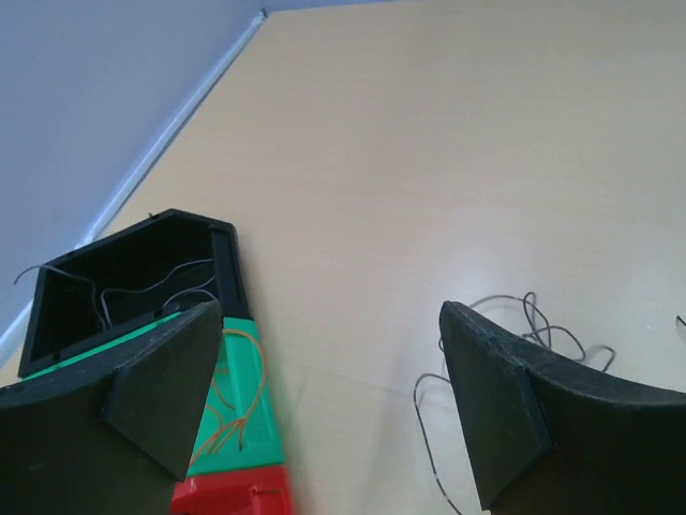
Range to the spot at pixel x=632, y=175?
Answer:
37.4 centimeters
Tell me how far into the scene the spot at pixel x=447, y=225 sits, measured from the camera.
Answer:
39.6 centimeters
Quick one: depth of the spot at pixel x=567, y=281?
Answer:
33.6 centimeters
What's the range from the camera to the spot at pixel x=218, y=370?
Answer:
35.9 centimeters
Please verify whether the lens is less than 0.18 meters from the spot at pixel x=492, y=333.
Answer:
yep
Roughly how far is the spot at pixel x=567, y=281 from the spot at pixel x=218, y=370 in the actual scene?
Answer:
29.9 centimeters
